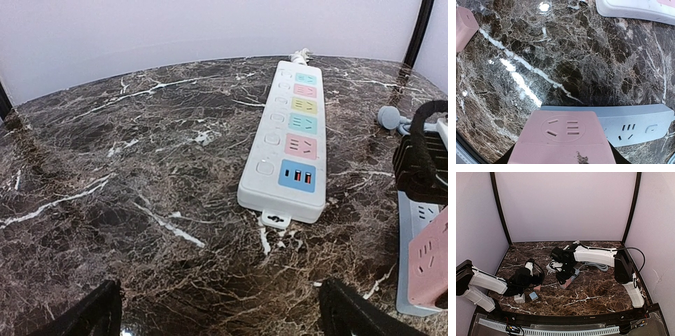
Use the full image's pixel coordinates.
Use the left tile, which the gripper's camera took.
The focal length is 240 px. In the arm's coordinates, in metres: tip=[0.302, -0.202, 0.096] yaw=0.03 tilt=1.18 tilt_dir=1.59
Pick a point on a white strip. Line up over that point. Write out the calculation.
White strip: pixel (287, 147)
Going straight down, the gripper lands at: (220, 321)
Error right in the image: about 0.069 m
Error up in the image: about 0.155 m
Image right, in the arm's axes = (cos(yaw), sin(yaw)) = (cos(0.03), sin(0.03)) = (1.000, 0.030)
Image up, in the arm's axes = (-sin(yaw), cos(yaw)) = (-0.030, 1.000)
Move = error right * image right + error up * image up = 0.069 * (1.000, 0.030) + 0.155 * (-0.030, 1.000) = (0.064, 0.157) m
Goal = tip + move = (0.302, -0.202) + (0.064, 0.157) = (0.366, -0.045) m
Length of the move = sqrt(0.064^2 + 0.157^2) = 0.170 m
Lined up to begin with (within 0.02 m)? 0.170 >= 0.02, so no
